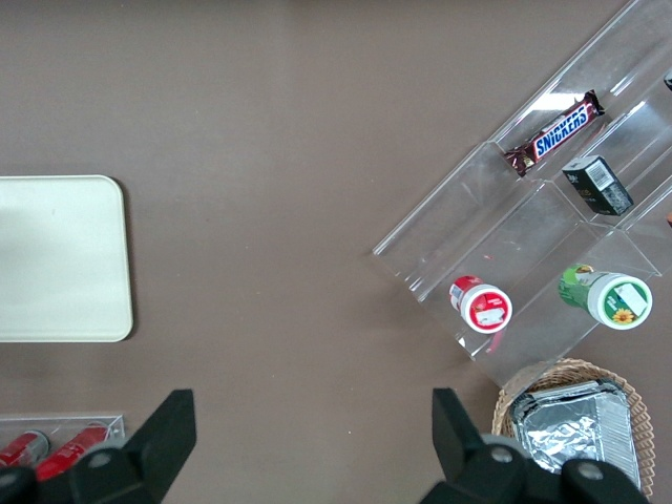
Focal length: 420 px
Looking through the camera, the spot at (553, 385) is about 0.595 metres away.
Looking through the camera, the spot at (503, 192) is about 0.600 metres away.
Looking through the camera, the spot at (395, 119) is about 0.594 metres away.
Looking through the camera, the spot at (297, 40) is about 0.584 metres away.
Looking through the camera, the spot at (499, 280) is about 0.611 metres away.
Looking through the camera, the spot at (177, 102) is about 0.603 metres away.
